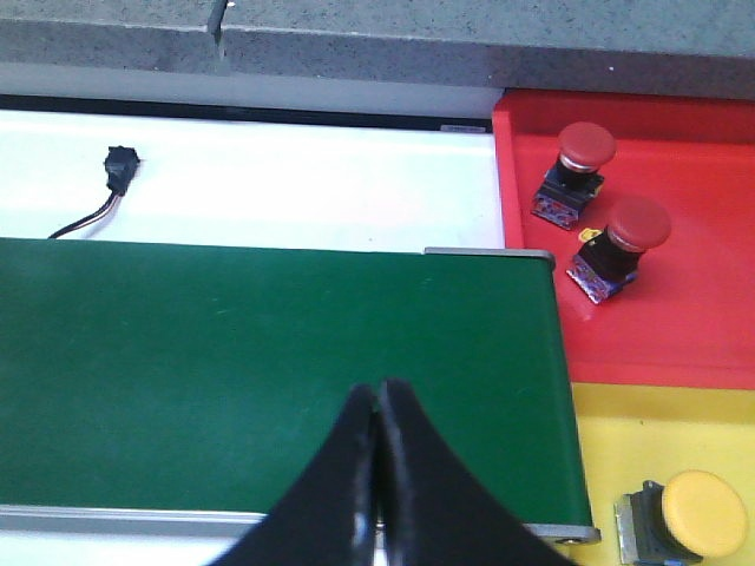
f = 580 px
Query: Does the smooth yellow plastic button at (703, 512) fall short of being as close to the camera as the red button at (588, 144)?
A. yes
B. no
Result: B.
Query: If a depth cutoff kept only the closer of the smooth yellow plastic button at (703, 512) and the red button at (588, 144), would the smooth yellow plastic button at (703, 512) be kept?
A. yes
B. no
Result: A.
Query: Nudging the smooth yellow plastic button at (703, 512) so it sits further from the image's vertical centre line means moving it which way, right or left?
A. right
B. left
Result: A.
